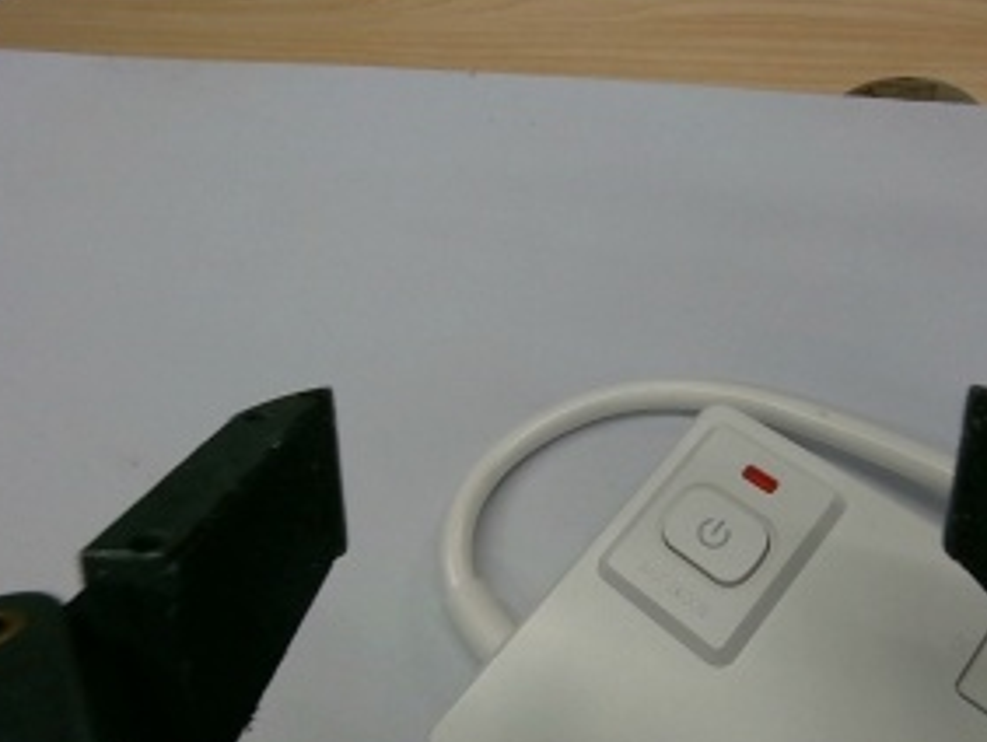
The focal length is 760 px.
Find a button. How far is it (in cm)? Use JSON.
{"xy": [715, 530], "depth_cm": 13.8}
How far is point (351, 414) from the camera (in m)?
0.205
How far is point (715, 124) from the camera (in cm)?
23.9
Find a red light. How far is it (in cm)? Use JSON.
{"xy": [754, 474], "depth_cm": 14.3}
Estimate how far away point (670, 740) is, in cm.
12.2
